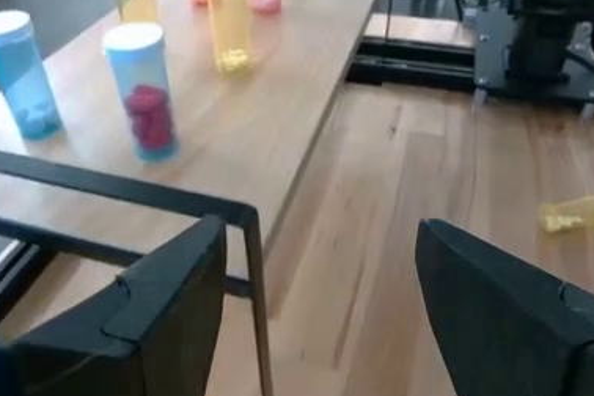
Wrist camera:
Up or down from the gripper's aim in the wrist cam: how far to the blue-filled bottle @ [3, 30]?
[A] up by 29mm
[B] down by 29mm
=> [A] up by 29mm
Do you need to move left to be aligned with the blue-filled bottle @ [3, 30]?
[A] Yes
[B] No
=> [A] Yes
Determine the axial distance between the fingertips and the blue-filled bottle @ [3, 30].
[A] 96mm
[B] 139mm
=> [B] 139mm
